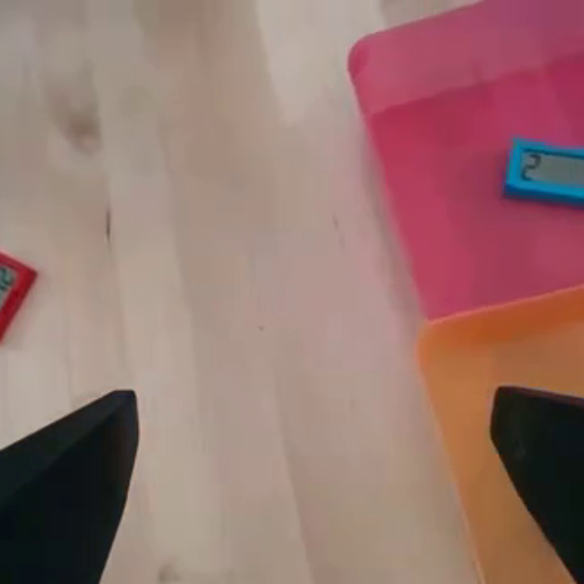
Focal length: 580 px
Would a rightward sideways sweep of the gripper, in the camera's view, be the direction that could clip the blue digital timer? yes
Taking the blue digital timer as zero, is the gripper's sideways error toward the camera's left or right? left
